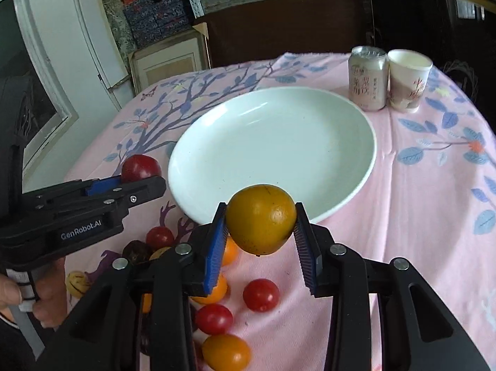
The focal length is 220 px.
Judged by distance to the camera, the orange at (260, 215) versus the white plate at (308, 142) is closer.
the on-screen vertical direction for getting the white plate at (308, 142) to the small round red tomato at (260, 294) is down
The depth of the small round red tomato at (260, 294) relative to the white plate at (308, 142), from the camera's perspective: closer.
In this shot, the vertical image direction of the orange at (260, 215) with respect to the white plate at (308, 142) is down.
